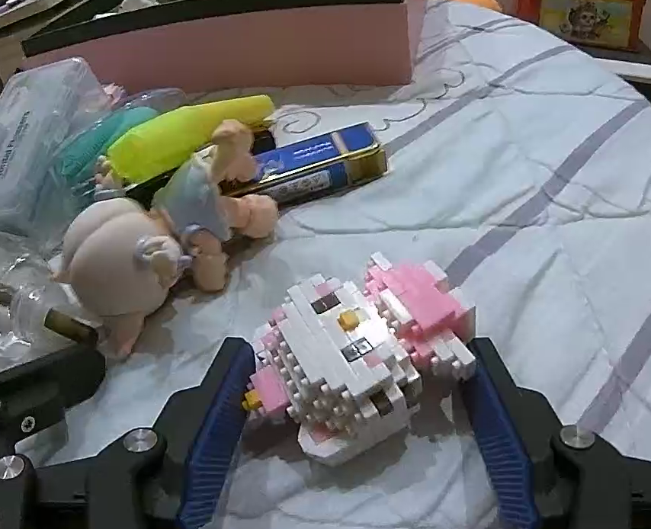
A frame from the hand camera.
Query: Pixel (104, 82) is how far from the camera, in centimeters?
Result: 27.3
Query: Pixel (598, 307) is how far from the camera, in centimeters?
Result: 11.9
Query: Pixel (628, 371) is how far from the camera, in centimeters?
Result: 10.3
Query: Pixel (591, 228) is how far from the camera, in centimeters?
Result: 14.1
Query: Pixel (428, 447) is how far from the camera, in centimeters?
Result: 10.1
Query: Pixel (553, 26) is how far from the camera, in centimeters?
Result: 96.0
